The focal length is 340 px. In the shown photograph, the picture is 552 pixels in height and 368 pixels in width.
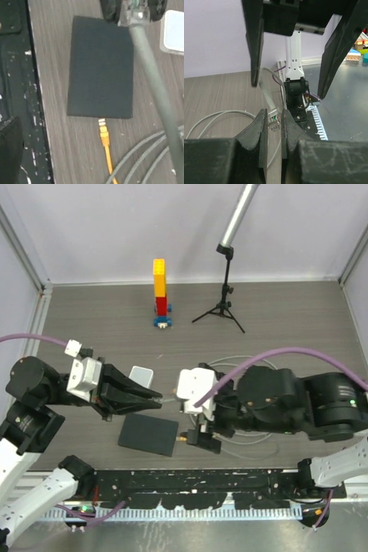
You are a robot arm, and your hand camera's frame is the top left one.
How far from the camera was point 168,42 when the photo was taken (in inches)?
21.73

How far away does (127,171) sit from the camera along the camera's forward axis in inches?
20.70

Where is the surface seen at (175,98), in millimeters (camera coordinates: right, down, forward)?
(143, 11, 561)

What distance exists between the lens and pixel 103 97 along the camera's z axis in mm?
518

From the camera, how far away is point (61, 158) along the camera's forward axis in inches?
20.27

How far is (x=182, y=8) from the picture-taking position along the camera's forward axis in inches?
23.35

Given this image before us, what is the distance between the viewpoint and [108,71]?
0.53 m

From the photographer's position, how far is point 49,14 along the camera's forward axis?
552 mm

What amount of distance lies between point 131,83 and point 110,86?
3.4cm

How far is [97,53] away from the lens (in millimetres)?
529

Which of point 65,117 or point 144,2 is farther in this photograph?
point 65,117

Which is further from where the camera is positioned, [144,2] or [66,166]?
[66,166]

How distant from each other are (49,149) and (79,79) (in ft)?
0.38

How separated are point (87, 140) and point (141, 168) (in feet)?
0.32

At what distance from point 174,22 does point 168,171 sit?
0.25 metres

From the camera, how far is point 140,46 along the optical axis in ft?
0.47

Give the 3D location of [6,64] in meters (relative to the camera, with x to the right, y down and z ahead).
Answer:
(-0.131, -0.043, 0.525)

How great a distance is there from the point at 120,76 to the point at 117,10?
0.39 metres

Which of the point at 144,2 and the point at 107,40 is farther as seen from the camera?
the point at 107,40

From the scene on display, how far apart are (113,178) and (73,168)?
0.211 ft

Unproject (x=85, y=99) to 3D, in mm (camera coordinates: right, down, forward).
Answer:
(-9, 11, 514)
